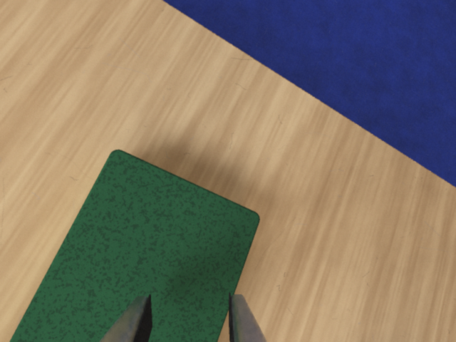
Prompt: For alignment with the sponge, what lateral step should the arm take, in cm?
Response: 2.1 to the left

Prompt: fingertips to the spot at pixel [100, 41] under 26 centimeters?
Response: yes

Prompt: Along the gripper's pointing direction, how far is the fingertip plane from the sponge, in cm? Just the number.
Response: 2.0

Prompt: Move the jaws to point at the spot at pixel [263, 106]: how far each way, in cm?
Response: 3.9 to the right, then 7.1 up

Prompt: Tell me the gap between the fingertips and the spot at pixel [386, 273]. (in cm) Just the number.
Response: 14.2

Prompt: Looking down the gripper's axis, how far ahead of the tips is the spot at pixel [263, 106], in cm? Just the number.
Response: 10.0

